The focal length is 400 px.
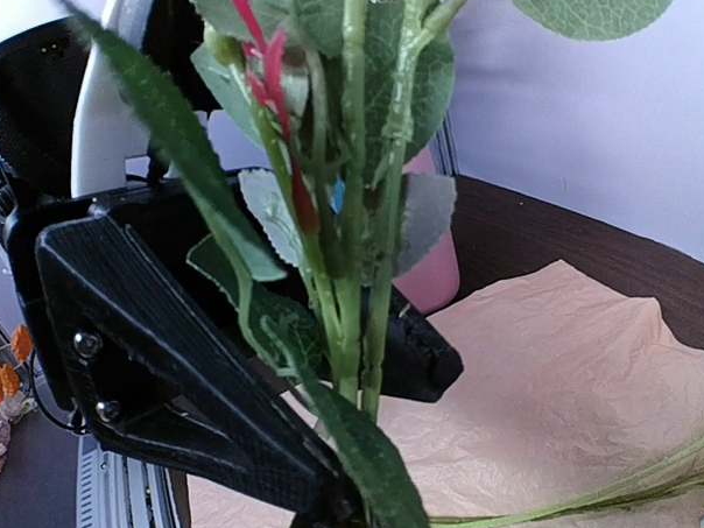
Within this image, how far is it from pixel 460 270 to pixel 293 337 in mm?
499

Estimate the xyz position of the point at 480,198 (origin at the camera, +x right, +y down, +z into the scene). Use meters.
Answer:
(0.241, -0.122, 0.708)

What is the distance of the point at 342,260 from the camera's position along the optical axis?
71mm

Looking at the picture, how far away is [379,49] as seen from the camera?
6.2 centimetres

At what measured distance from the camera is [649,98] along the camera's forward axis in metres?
0.388

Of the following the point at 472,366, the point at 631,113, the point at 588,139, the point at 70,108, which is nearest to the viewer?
the point at 70,108

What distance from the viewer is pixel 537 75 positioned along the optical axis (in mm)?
542

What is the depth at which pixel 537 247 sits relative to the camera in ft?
1.767

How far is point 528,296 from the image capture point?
0.434 meters

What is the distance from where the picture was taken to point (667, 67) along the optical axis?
342 millimetres

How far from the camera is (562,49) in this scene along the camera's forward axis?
0.474m

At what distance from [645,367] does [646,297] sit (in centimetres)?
14.0

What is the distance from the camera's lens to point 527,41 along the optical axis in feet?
1.714

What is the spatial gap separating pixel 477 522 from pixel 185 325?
1.001 ft

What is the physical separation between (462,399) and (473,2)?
635 millimetres

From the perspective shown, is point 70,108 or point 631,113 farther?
point 631,113

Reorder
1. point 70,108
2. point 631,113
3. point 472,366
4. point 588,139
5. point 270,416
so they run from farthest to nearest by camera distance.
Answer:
1. point 588,139
2. point 631,113
3. point 472,366
4. point 70,108
5. point 270,416

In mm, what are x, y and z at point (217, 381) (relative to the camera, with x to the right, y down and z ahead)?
(-22, 19, 61)

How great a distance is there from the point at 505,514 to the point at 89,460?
0.498 meters

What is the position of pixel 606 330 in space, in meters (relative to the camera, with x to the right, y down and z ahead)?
(0.266, 0.070, 0.351)

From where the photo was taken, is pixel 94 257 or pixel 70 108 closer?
pixel 94 257

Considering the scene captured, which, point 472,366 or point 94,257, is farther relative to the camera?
point 472,366

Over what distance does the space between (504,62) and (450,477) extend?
630mm
